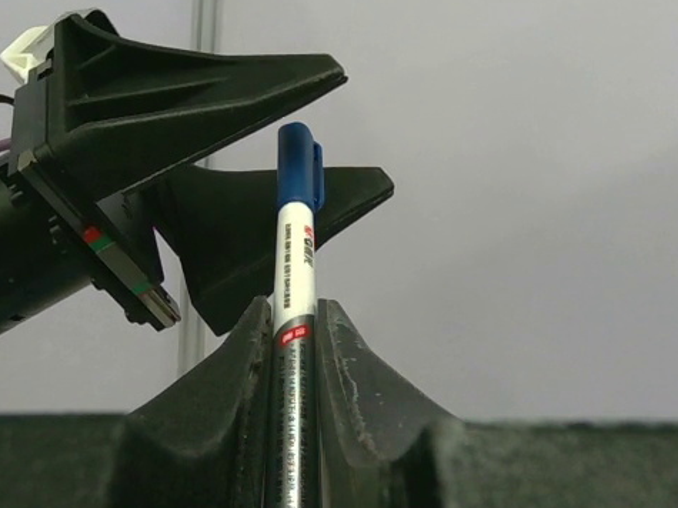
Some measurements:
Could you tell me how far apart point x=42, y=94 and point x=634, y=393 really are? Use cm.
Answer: 67.7 cm
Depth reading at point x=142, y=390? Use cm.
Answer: 92.1 cm
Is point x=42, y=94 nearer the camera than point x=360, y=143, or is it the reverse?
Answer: point x=42, y=94
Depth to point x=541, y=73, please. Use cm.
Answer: 68.9 cm
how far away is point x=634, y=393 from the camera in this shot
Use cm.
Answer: 69.0 cm
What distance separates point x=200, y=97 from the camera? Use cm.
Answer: 18.4 cm
